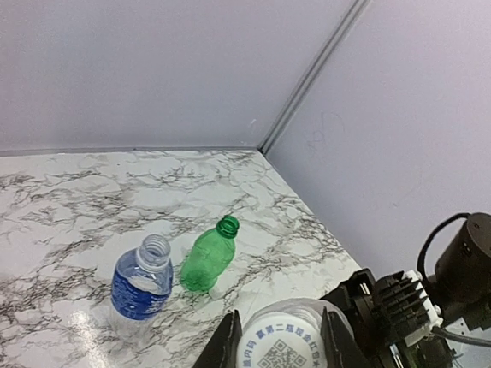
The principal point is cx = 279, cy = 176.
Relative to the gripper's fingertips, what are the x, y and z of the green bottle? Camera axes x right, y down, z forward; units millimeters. (-95, 56, 295)
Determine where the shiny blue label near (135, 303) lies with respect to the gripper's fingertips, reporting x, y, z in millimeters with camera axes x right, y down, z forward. (-143, 73, 150)
